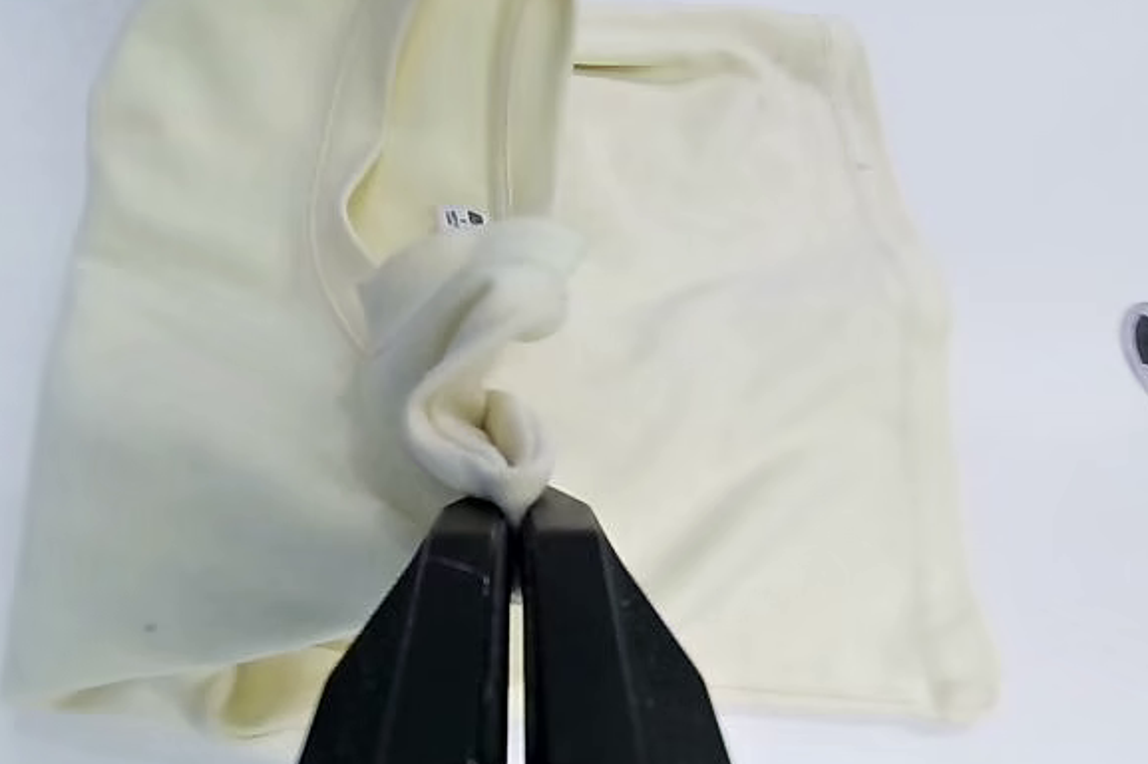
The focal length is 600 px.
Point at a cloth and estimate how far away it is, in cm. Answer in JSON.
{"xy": [291, 367], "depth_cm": 16.8}
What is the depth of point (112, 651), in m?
0.140
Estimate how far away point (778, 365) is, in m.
0.227
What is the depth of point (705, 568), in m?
0.193
